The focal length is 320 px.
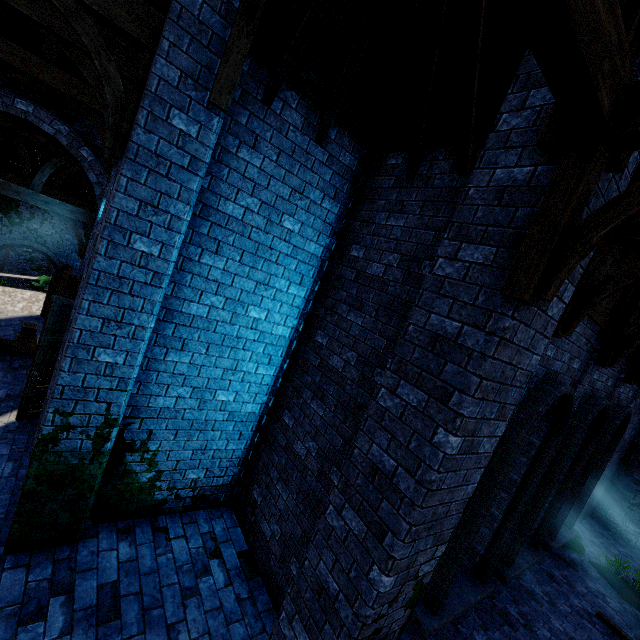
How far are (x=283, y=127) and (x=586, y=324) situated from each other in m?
5.78

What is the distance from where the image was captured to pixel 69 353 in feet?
12.6

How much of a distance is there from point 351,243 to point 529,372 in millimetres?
3222

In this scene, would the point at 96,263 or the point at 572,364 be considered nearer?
the point at 96,263

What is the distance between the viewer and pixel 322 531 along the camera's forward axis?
12.4 ft

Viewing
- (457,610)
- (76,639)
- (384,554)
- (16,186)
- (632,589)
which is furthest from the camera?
(16,186)

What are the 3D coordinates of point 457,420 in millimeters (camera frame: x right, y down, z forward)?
(1247, 912, 2902)

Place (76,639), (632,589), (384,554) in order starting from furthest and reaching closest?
1. (632,589)
2. (76,639)
3. (384,554)

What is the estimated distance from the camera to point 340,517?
3639mm

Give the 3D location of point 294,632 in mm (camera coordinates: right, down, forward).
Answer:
(-300, 3674, 3762)

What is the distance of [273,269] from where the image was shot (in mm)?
5234

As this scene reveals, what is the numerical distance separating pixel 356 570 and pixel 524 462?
4.30 metres

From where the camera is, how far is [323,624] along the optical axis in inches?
137

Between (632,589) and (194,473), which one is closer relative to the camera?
(194,473)

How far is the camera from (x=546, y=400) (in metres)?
4.77

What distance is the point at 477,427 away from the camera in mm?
3072

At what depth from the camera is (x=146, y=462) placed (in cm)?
511

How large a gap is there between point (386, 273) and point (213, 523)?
541 centimetres

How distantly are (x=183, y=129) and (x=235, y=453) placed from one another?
526 cm

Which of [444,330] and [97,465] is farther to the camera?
[97,465]

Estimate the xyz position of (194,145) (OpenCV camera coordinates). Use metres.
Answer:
(-1.51, -2.09, 3.84)

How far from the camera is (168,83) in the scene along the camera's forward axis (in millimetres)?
3521

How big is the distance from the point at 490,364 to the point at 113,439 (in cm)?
485
